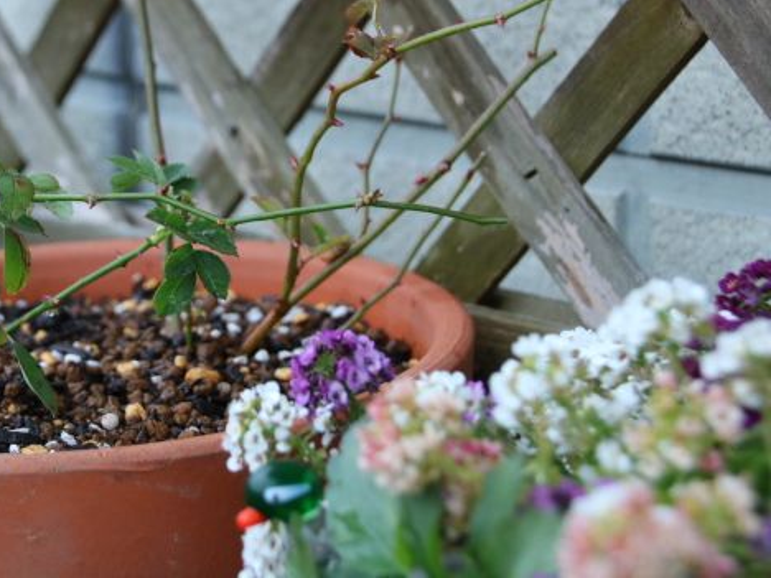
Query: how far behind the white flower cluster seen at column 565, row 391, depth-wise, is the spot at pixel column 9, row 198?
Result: 14.6cm
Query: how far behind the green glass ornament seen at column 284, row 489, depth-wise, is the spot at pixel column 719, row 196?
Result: 34.4cm
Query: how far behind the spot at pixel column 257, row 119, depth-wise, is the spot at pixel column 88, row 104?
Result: 33.0cm
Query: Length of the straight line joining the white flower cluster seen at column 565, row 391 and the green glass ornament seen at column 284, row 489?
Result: 9.0cm
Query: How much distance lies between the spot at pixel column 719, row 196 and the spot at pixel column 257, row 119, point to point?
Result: 21.9cm
